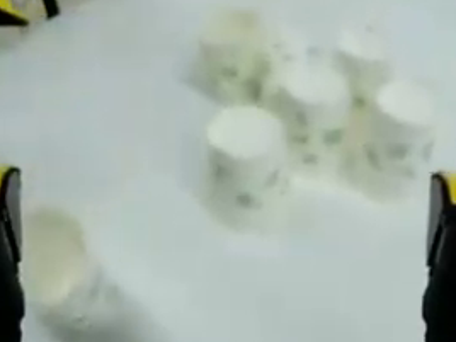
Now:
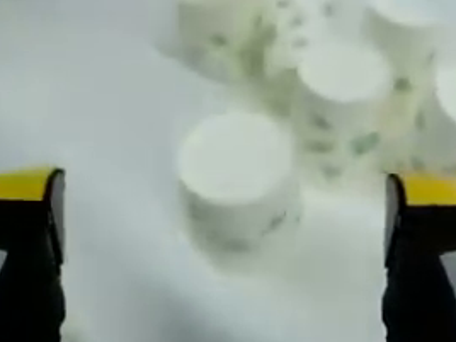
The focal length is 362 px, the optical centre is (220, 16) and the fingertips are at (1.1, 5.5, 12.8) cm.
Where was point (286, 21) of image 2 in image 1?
[280, 59]
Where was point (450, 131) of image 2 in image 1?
[394, 135]
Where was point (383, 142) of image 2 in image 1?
[348, 150]
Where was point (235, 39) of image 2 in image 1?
[242, 72]
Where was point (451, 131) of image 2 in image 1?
[396, 134]
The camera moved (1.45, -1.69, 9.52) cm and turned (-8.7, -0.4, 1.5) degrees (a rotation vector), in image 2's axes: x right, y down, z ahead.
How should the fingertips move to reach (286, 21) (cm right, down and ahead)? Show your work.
Same point in image 1: (280, 59)
Lens distortion: small
Without the rotation = (280, 59) rotated by (8.7, 0.4, -1.5) degrees = (283, 2)
Parallax in y = 2 - 21 = -19 px
Pixels from centre = 2 - 16 = -14 px
Depth = (focal length · move down - pixels from centre · move ahead) / parallax = (362 · (-1.69) - (-14) · 9.52) / (-19) = (-611.78 - (-133.28)) / (-19) = -478.5 / (-19) = 25.2 cm
Right of the camera = (x - centre x) · depth / focal length = (286 - 220) · 25.2 / 362 = 4.6 cm
Down from the camera = (y - centre y) · depth / focal length = (21 - 16) · 25.2 / 362 = 0.3 cm
Offset = (right, down, depth) - fingertips = (4.6, 0.3, 25.2) - (1.1, 5.5, 12.8) = (3.5, -5.2, 12.4) cm
Between the fingers? no
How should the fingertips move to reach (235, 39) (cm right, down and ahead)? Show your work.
Same point in image 1: (242, 72)
Lens distortion: small
Without the rotation = (242, 72) rotated by (8.7, 0.4, -1.5) degrees = (245, 16)
Parallax in y = 16 - 39 = -23 px
Pixels from centre = 16 - 16 = 0 px
Depth = (focal length · move down - pixels from centre · move ahead) / parallax = (362 · (-1.69) - 0 · 9.52) / (-23) = (-611.78 - 0) / (-23) = -611.78 / (-23) = 26.6 cm
Right of the camera = (x - centre x) · depth / focal length = (235 - 220) · 26.6 / 362 = 1.1 cm
Down from the camera = (y - centre y) · depth / focal length = (39 - 16) · 26.6 / 362 = 1.7 cm
Offset = (right, down, depth) - fingertips = (1.1, 1.7, 26.6) - (1.1, 5.5, 12.8) = (0.0, -3.8, 13.8) cm
Between the fingers? no
